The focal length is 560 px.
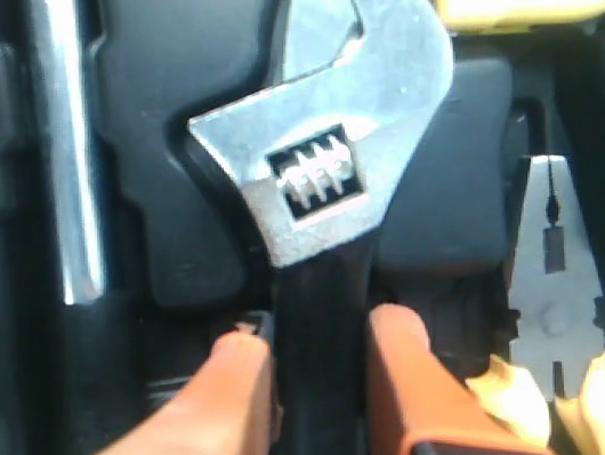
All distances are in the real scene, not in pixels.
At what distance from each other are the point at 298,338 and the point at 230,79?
0.046 m

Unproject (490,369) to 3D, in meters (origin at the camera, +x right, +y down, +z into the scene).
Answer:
(0.040, 0.030, 0.121)

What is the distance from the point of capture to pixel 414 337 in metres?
0.101

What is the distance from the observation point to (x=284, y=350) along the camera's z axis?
100mm

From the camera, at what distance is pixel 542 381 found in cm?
11.7

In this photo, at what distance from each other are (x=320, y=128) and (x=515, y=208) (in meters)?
0.046

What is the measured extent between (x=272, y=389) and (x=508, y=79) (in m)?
0.071

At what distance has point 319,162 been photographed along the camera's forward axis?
0.310ft

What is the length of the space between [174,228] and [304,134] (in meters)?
0.029

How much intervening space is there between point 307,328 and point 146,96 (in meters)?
0.048

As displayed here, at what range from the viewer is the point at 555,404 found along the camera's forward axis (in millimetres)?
122

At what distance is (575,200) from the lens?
0.113m

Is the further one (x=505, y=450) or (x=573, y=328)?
(x=573, y=328)

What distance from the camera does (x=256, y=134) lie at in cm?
9.1

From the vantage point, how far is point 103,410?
10.5 centimetres

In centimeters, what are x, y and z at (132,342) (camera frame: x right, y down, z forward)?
(-3.1, 2.1, 10.6)

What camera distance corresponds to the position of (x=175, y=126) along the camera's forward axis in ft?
0.318

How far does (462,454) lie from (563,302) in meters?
0.059

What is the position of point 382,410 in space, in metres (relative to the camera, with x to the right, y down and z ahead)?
(0.013, 0.030, 0.094)

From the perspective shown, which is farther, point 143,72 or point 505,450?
point 143,72

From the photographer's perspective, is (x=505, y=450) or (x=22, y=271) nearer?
(x=505, y=450)
